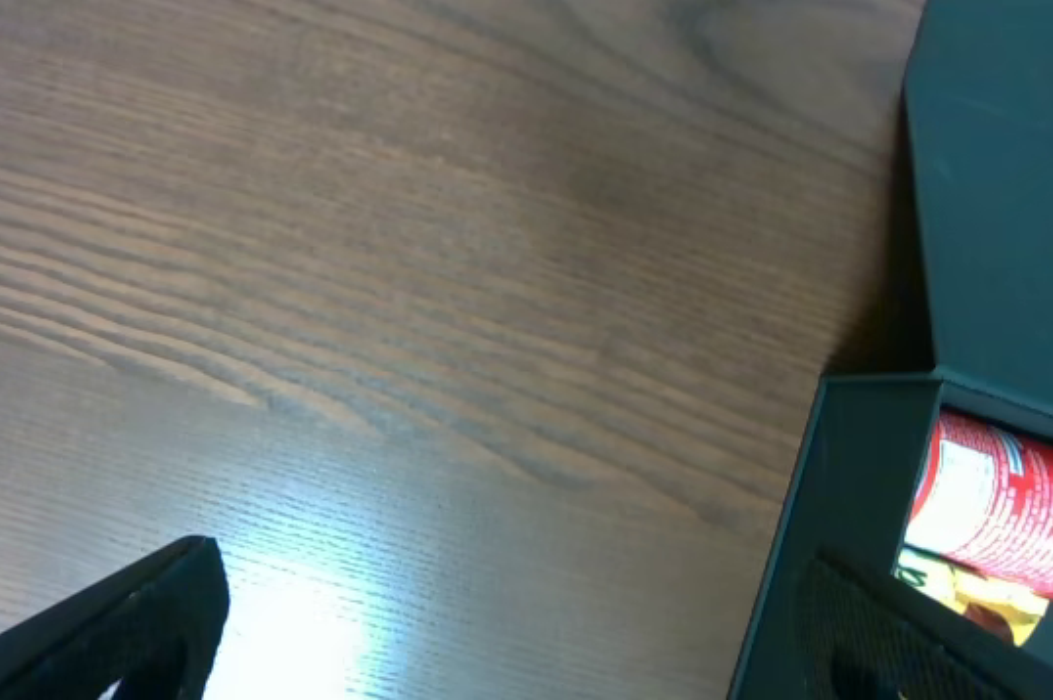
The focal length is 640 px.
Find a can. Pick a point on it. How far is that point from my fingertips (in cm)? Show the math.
Where the fingertips would meet: at (499, 573), depth ≈ 9.5 cm
Can: at (1020, 503), depth ≈ 25.5 cm
Ahead = object depth - fingertip depth = 25.5 - 9.5 = 16.0 cm
Right of the fingertips ≈ 21.0 cm
Down from the fingertips ≈ 2.9 cm
Total distance = √(ahead² + right² + down²) = √(16.0² + 21.0² + 2.9²) = 26.6 cm
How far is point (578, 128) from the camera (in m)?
0.325
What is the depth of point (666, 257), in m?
0.324
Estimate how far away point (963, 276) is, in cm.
27.2
